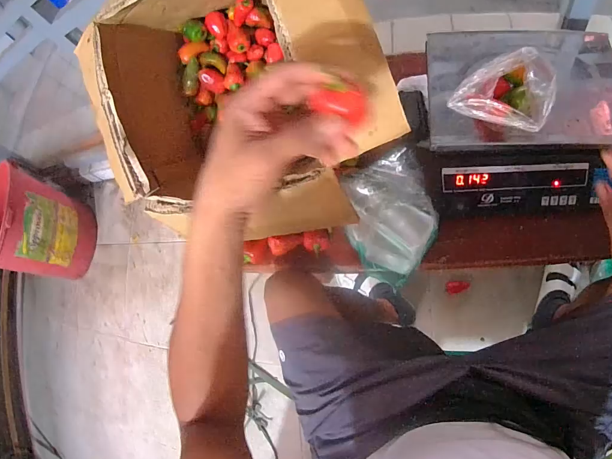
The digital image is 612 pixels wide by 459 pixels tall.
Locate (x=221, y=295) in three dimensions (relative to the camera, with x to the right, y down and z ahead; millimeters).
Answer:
(-75, 57, 313)

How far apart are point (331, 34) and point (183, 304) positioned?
11.94 inches

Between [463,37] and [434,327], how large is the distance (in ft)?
2.44

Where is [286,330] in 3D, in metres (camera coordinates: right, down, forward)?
(-0.035, 0.155, 0.561)

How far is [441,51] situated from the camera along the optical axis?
53.3 cm

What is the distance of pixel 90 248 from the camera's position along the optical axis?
1.64 meters

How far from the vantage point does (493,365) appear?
43.2cm

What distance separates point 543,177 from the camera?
479 millimetres

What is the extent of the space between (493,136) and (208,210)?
0.42 m

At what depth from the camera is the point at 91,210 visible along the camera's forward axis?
1.68 meters

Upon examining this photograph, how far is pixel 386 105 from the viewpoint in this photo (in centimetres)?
38.4

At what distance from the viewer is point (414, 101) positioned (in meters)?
0.63

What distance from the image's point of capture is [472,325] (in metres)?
0.91

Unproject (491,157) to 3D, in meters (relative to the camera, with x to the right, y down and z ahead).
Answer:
(0.276, -0.107, 0.497)

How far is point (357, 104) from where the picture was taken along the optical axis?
26.3cm
